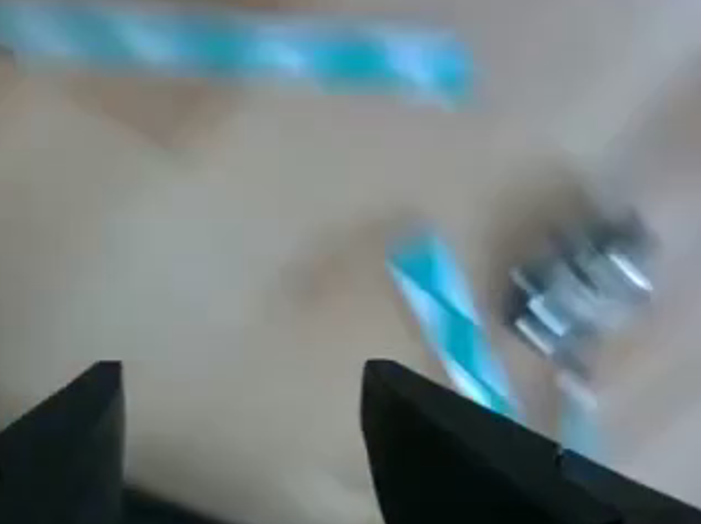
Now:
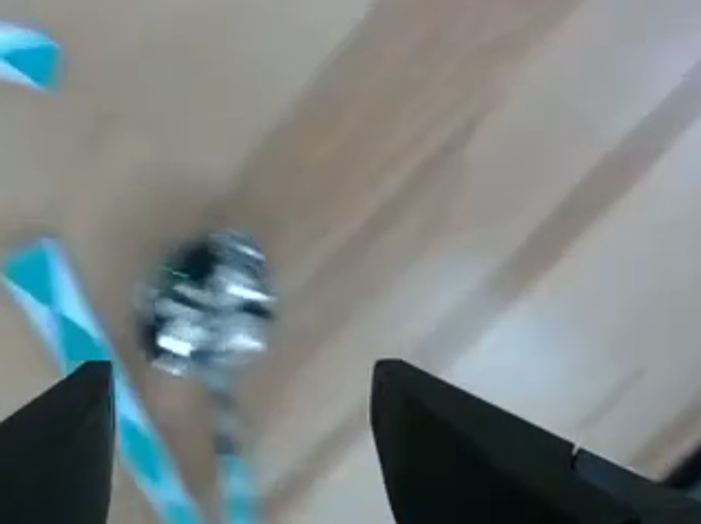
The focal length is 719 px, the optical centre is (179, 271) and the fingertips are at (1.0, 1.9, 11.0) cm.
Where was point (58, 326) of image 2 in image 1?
[436, 308]
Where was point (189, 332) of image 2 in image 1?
[552, 304]
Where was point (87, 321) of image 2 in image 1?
[462, 302]
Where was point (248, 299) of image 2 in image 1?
[609, 272]
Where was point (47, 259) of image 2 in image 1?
[428, 248]
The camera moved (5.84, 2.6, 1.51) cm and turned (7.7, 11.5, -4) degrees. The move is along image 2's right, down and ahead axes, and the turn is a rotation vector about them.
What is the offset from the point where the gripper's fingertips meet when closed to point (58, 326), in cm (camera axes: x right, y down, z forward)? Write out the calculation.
Match in image 1: (436, 308)
Lens distortion: small
Corrected for the turn = (436, 308) rotated by (-7.7, -11.5, 4) degrees = (279, 415)
Shift in x = 279 - 58 = 221 px
Pixels from centre = 279 - 179 = 100 px
Depth = (focal length · move right - pixels from centre · move ahead) / shift = (719 · 5.84 - 100 · 1.51) / 221 = (4198.96 - 151) / 221 = 4047.96 / 221 = 18.3 cm
Right of the camera = (x - centre x) · depth / focal length = (58 - 179) · 18.3 / 719 = -3.1 cm
Down from the camera = (y - centre y) · depth / focal length = (326 - 271) · 18.3 / 719 = 1.4 cm
From the fingertips = (right, down, depth) - fingertips = (-3.1, 1.4, 18.3) - (1.0, 1.9, 11.0) = (-4.1, -0.5, 7.3) cm
Would closing now pinch that exact spot? no
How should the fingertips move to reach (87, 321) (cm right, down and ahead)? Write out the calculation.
Match in image 1: (462, 302)
Lens distortion: small
Corrected for the turn = (462, 302) rotated by (-7.7, -11.5, 4) degrees = (303, 410)
Shift in x = 303 - 87 = 216 px
Pixels from centre = 303 - 179 = 124 px
Depth = (focal length · move right - pixels from centre · move ahead) / shift = (719 · 5.84 - 124 · 1.51) / 216 = (4198.96 - 187.24) / 216 = 4011.72 / 216 = 18.6 cm
Right of the camera = (x - centre x) · depth / focal length = (87 - 179) · 18.6 / 719 = -2.4 cm
Down from the camera = (y - centre y) · depth / focal length = (321 - 271) · 18.6 / 719 = 1.3 cm
From the fingertips = (right, down, depth) - fingertips = (-2.4, 1.3, 18.6) - (1.0, 1.9, 11.0) = (-3.4, -0.6, 7.6) cm
Would closing now pinch that exact spot? no
